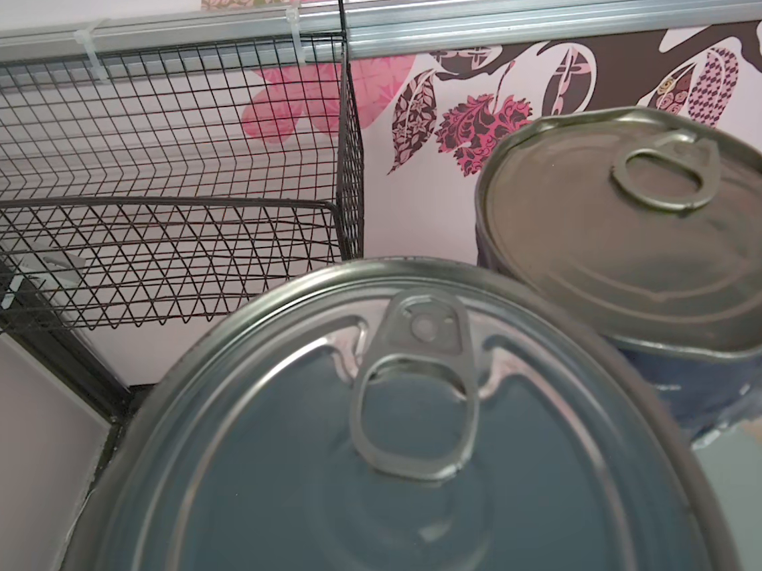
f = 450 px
- gripper tip distance to the lowered tall can @ (636, 213): 3 in.
